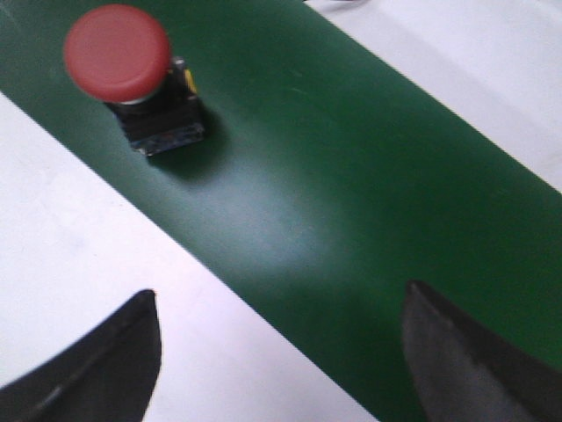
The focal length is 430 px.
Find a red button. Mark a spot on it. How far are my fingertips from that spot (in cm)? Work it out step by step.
Where the fingertips would meet: pixel (289, 319), depth ≈ 11.7 cm
Red button: pixel (118, 53), depth ≈ 14.8 cm
Forward = object depth - fingertip depth = 14.8 - 11.7 = 3.1 cm
Right of the fingertips ≈ -5.8 cm
Down from the fingertips ≈ -8.2 cm
Distance = sqrt(forward^2 + right^2 + down^2) = sqrt(3.1^2 + (-5.8)^2 + (-8.2)^2) = 10.5 cm
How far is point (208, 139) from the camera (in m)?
0.227
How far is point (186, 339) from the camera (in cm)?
27.4
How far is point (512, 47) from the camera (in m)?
0.318
